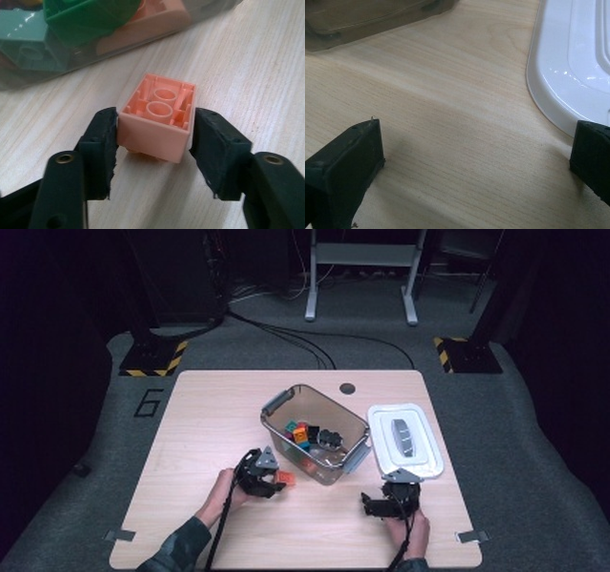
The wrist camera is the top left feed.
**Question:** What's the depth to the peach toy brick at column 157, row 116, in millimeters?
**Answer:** 87 mm

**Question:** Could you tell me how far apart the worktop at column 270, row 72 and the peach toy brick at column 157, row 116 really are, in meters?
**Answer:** 0.093 m

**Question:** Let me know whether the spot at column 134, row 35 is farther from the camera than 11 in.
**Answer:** nope

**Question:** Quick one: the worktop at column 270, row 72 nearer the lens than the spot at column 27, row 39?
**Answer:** nope

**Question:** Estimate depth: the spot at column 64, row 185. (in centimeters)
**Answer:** 5.5 cm

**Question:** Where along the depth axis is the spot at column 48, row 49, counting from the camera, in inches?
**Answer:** 4.2 in

